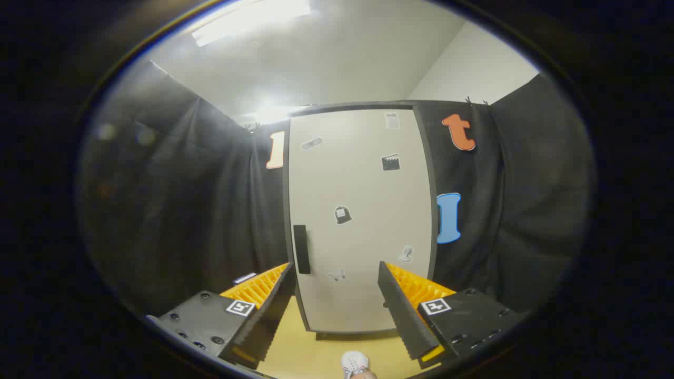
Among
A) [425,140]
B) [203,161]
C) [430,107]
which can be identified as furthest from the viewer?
[430,107]

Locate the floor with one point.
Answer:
[295,347]

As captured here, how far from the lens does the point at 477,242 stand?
2.505 feet

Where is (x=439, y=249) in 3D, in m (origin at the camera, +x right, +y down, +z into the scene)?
(0.560, 0.343, 0.821)

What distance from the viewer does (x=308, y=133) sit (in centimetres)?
43.7

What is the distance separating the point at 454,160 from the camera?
826mm

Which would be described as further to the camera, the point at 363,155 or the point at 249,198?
the point at 249,198

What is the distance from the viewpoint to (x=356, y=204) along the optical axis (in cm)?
40.2

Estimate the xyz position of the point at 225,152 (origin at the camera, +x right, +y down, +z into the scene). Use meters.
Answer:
(-0.694, -0.300, 0.839)

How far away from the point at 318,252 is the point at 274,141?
3.158 feet

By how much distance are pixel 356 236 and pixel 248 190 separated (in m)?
0.900

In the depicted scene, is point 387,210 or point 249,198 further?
point 249,198

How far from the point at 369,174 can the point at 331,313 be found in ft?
1.503

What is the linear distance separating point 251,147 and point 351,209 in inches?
40.56

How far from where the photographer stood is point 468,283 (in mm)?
752

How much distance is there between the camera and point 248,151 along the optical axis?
40.85 inches

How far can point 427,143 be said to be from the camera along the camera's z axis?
1.269 ft

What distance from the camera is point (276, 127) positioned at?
1097mm

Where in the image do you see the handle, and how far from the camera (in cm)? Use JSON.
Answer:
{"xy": [301, 249], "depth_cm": 38.7}

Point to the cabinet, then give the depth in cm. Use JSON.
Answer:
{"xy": [363, 210], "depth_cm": 39.9}
